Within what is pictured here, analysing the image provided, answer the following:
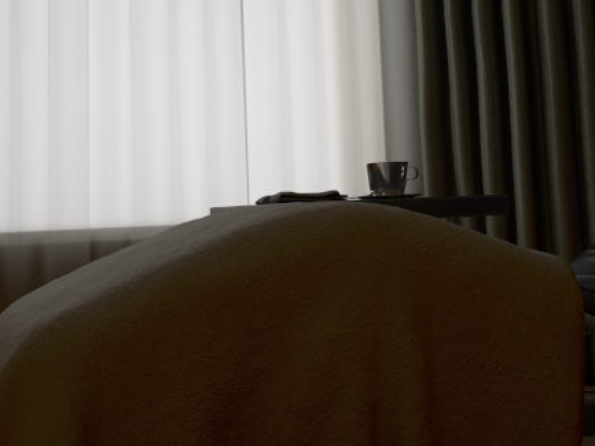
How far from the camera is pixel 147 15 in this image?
11.4ft

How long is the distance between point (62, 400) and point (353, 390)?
377 mm

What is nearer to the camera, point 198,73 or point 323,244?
point 323,244

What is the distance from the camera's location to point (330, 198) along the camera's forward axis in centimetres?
273

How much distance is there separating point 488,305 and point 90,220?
1919mm

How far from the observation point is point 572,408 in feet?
5.72

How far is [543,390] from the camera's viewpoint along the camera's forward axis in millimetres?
1743

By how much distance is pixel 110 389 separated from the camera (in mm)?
1600

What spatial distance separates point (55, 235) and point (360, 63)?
3.39 ft

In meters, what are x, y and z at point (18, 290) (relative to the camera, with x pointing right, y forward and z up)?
(-0.75, 3.35, -0.18)

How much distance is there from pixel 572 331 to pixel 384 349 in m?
0.29

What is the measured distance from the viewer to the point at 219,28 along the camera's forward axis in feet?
11.6

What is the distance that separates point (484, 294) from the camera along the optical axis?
1.74 m

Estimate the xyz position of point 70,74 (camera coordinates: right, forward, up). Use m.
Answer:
(-0.64, 3.41, 0.42)

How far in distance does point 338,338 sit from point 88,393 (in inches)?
13.1

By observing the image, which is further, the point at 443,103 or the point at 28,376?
the point at 443,103

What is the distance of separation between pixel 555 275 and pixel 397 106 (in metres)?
1.94

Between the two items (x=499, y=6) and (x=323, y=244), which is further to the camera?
(x=499, y=6)

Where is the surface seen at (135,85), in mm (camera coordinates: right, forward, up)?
(-461, 3448, 389)

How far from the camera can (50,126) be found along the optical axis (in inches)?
133

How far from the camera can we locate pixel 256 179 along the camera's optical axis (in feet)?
11.8
